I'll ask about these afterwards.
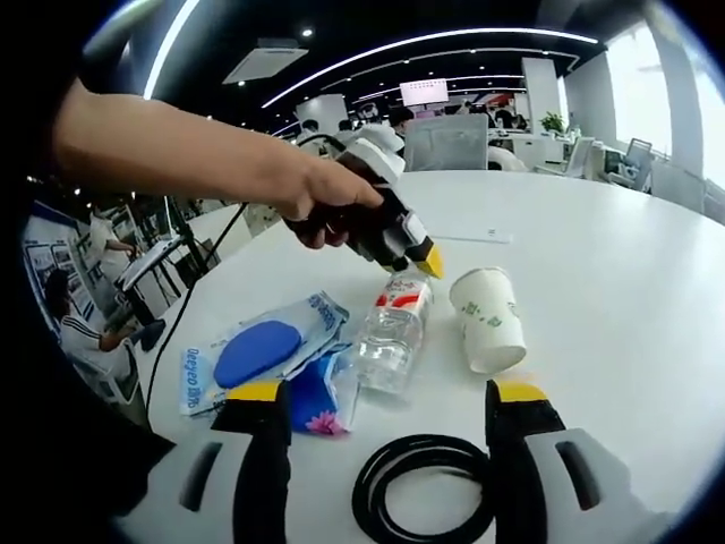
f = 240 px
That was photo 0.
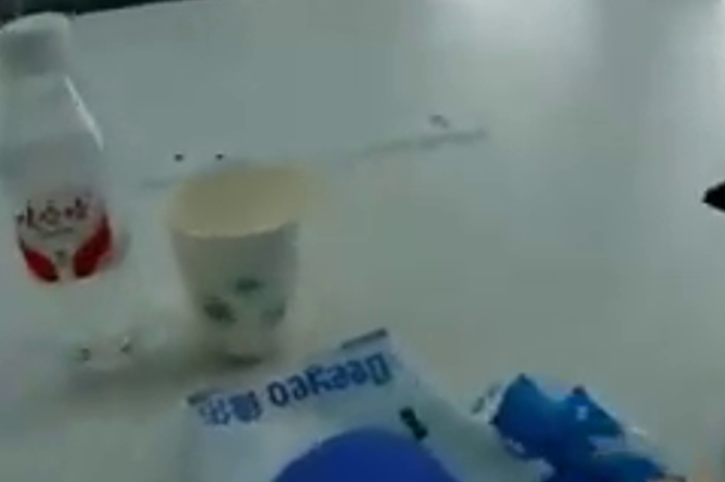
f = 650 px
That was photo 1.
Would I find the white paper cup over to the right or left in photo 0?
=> right
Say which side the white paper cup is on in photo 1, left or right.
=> left
